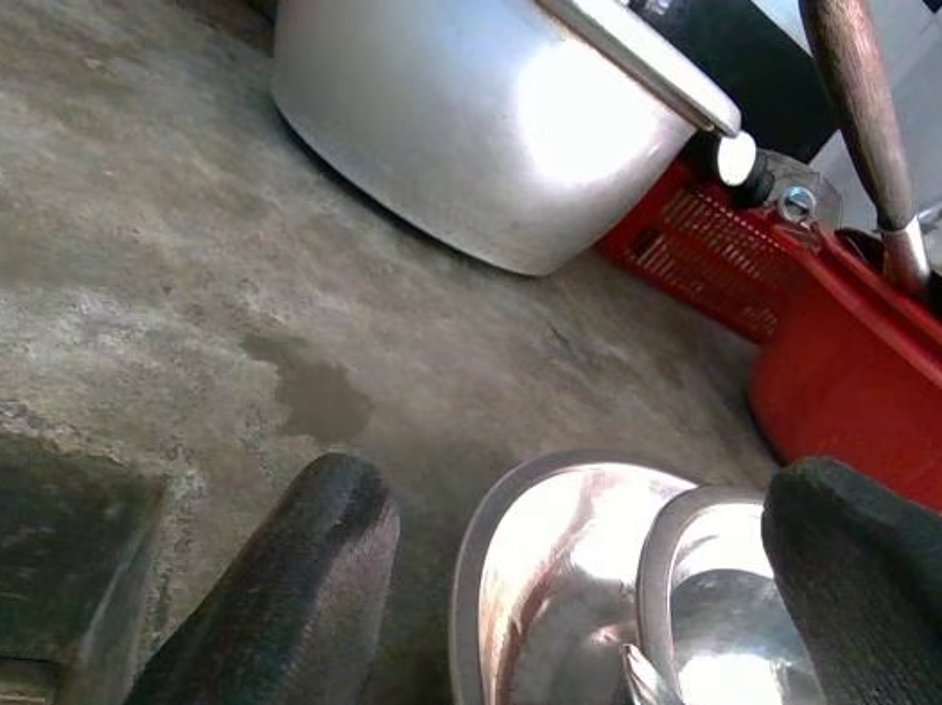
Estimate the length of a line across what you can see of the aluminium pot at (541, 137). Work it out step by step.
Physical span ≈ 17.3 cm
Endpoints: (302, 137), (689, 137)
Apparent span = 689 − 302 = 387 px
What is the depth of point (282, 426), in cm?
17.9
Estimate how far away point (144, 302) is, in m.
0.184
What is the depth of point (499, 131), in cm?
29.0
